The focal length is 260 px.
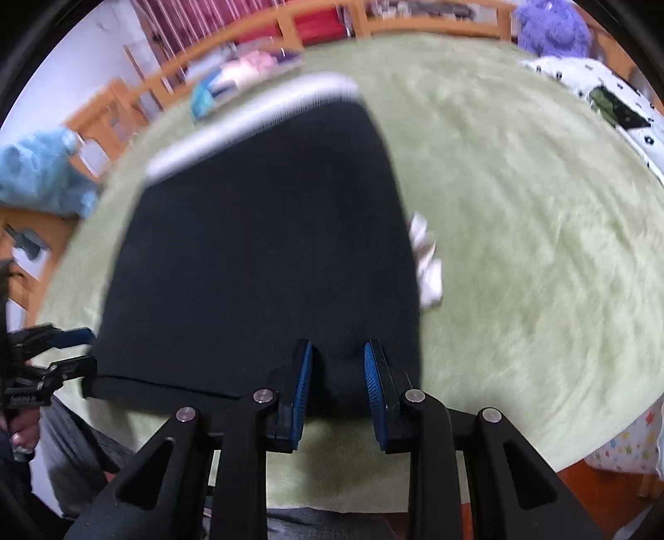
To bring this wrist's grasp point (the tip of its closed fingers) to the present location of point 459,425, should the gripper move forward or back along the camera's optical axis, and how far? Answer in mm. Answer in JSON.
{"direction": "back", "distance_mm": 63}

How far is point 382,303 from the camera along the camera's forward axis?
14.4cm

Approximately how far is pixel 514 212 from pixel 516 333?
11.0 cm

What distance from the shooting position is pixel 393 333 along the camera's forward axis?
0.138 m

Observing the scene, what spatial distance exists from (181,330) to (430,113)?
38.6 cm

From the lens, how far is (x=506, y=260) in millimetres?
161

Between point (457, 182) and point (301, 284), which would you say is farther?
point (457, 182)

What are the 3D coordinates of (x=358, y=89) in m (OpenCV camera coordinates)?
(0.039, -0.358, 0.377)

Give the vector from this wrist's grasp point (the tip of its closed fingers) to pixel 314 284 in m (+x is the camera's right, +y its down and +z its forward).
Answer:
(-0.015, -0.036, 0.026)

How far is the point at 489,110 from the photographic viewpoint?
26.7 centimetres

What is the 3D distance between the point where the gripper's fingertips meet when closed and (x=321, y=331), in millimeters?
18

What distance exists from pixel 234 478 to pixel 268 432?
2.2 centimetres

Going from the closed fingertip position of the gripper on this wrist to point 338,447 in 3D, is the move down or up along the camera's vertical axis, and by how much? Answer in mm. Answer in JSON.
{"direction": "down", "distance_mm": 63}

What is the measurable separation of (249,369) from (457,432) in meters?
0.119

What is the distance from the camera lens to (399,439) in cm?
6.4

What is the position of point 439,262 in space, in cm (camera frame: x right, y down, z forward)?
(7.3, -1.5, 17.3)

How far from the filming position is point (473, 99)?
29.1 cm

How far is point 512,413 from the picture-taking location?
113 millimetres

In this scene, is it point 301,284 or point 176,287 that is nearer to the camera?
point 301,284

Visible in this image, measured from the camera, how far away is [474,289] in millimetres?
158

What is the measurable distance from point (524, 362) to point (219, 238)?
0.240m

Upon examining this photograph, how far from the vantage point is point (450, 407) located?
12.7 centimetres

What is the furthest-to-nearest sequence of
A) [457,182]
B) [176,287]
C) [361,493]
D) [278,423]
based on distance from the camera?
1. [457,182]
2. [176,287]
3. [361,493]
4. [278,423]

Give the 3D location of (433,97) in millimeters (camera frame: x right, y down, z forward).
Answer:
(154, -296, 310)

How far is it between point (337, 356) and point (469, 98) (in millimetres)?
430

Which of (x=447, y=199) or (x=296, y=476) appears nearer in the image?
(x=296, y=476)

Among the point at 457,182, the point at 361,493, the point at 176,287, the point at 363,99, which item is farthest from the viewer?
the point at 363,99
